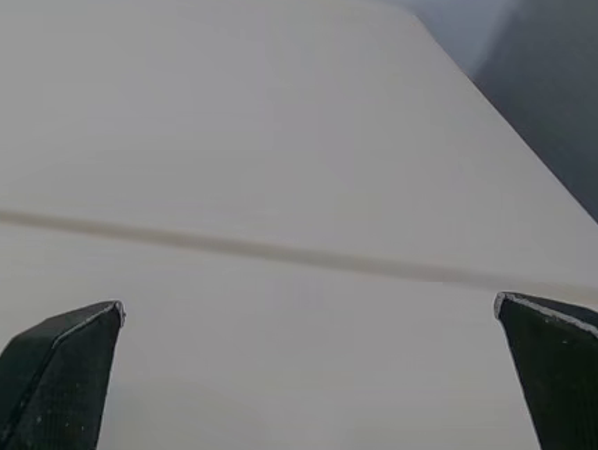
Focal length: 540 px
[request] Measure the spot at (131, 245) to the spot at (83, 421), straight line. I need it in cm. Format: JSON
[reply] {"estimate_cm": 11.7}
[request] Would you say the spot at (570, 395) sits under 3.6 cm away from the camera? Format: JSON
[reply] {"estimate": false}
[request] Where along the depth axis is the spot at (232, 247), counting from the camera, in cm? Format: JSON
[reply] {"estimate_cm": 20.8}
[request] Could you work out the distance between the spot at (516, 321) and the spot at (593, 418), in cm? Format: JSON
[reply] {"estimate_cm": 2.6}
